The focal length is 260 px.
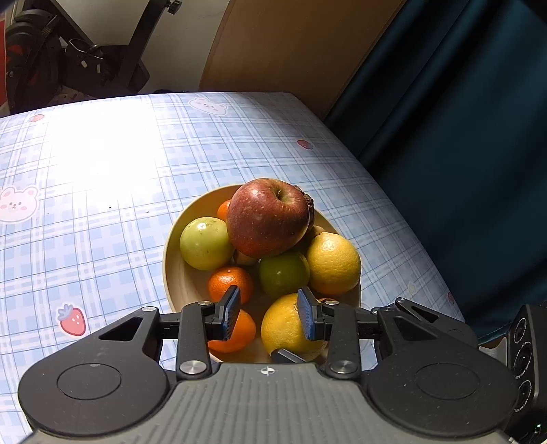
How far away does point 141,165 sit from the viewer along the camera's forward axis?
0.885 feet

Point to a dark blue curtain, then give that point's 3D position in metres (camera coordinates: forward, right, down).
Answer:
(444,136), at (0.376, 0.332, -0.178)

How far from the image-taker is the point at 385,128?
52.0cm

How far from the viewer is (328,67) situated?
1.626ft

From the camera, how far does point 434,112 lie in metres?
0.386

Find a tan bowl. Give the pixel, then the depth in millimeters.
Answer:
(174, 239), 213 millimeters

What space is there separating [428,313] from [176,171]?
0.997ft

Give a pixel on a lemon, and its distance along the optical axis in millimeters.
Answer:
(332, 262), 237 millimeters

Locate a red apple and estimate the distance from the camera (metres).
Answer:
(268, 219), 0.182 metres

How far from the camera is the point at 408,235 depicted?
41.8cm

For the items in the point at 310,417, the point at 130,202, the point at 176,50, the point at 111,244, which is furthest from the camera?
the point at 176,50

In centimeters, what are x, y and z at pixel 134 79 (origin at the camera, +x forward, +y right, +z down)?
(76.1, -52.1, -58.6)

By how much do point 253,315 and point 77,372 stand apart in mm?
184

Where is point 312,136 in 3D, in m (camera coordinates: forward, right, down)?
(0.461, 0.084, -0.180)

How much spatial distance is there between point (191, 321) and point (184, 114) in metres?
0.353

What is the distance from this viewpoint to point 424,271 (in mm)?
381

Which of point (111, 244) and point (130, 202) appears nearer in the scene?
point (111, 244)

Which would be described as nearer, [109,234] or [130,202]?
[109,234]

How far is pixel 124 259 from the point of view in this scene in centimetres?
20.8

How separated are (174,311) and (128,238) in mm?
93

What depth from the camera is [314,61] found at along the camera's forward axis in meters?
0.482
